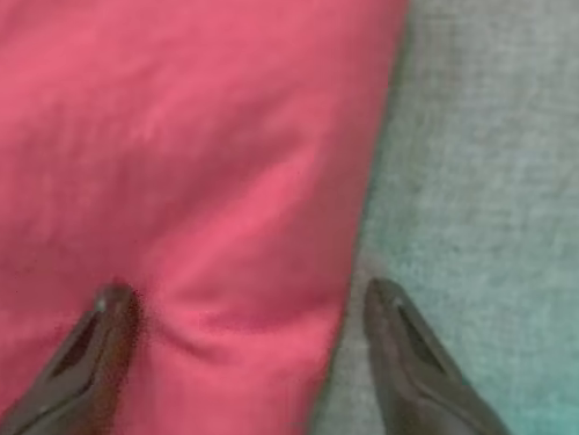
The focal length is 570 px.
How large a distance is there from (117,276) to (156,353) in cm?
1.6

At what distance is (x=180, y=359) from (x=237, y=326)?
0.011 metres

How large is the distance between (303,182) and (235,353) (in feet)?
0.096

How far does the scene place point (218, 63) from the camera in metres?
0.097

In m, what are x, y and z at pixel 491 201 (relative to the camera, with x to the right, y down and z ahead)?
(0.032, -0.002, 0.095)

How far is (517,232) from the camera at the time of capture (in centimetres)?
9.2

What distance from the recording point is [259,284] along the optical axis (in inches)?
3.57

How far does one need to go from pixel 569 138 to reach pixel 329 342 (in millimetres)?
50

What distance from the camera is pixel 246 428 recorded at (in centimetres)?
8.4

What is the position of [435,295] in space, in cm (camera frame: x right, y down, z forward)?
(2.3, 1.2, 9.1)

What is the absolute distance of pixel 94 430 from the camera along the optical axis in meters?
0.080

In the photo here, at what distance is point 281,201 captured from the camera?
0.092 meters

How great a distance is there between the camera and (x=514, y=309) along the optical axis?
88mm

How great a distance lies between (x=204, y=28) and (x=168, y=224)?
0.112 feet

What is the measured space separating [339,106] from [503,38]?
1.35 inches

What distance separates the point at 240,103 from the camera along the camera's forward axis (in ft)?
0.310

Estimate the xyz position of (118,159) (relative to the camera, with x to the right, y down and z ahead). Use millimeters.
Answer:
(-29, -10, 95)

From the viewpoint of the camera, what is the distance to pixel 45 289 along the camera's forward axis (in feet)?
0.323
